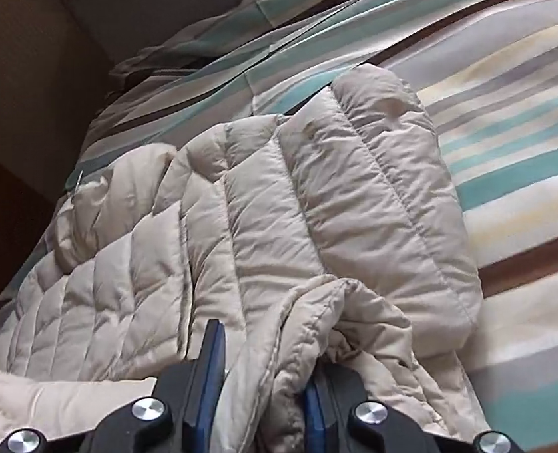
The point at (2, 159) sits 1.499 m from the camera.
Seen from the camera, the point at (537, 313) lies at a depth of 0.146 m.
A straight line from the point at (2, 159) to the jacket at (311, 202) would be 1.822 m long.
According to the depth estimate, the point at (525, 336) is 0.144 m from the camera.
